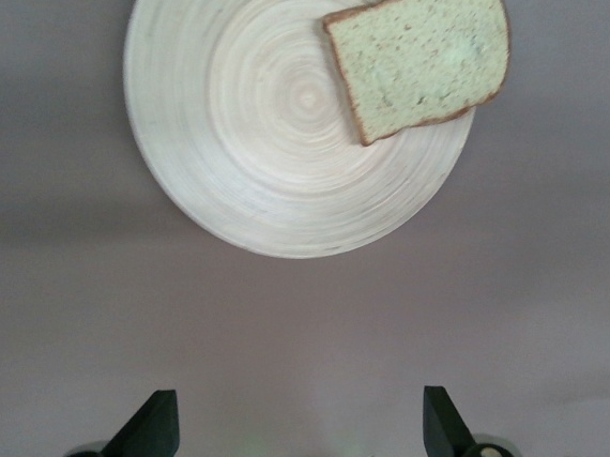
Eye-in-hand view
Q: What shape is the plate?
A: Round
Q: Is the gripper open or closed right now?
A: It's open
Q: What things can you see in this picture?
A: A plate, a slice of bread, a grey surface and two dark gripper fingers
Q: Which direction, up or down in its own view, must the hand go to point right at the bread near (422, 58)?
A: Up
